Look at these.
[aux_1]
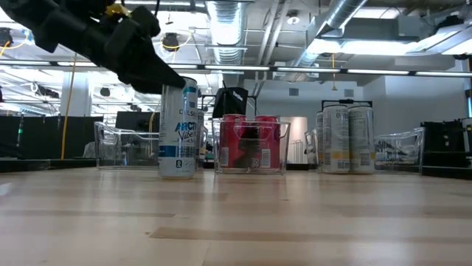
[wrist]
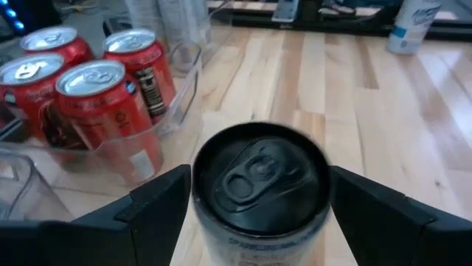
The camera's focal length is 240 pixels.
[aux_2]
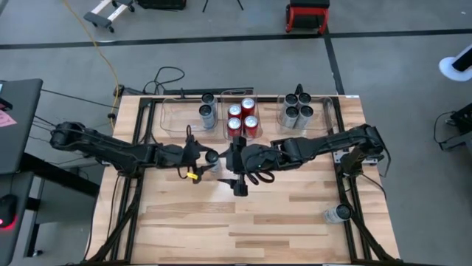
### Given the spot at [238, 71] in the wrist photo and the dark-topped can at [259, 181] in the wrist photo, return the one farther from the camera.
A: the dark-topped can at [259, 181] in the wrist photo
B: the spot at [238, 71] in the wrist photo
B

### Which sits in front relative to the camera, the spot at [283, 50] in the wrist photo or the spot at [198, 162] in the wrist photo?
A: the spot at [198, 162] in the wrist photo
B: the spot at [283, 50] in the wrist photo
A

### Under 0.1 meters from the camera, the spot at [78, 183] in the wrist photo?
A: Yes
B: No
B

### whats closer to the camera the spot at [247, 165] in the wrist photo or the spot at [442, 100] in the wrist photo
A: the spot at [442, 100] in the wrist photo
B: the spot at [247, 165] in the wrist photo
B

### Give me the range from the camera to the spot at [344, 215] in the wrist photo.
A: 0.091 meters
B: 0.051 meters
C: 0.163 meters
A

